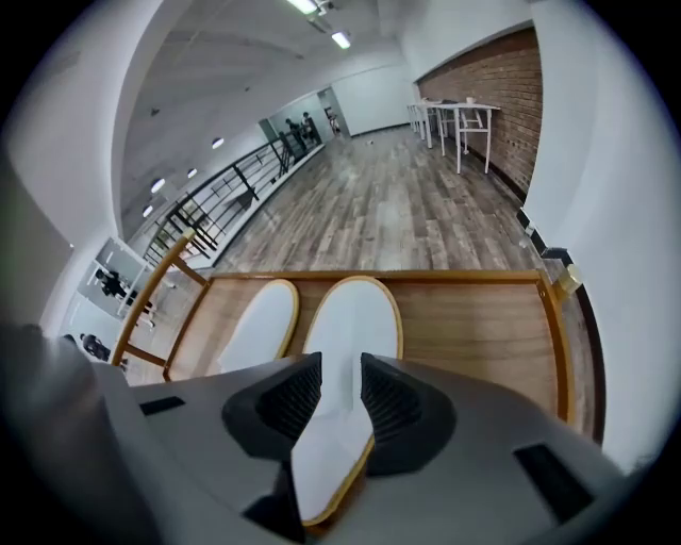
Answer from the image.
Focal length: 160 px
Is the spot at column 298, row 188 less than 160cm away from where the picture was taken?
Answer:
No.
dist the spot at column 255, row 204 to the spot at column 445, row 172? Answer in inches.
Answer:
127.3in.
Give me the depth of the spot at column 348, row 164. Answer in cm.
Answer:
266.1cm.
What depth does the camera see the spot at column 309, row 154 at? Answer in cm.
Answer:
441.8cm.
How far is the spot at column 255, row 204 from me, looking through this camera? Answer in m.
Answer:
2.878m.
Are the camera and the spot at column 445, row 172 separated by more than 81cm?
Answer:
Yes.
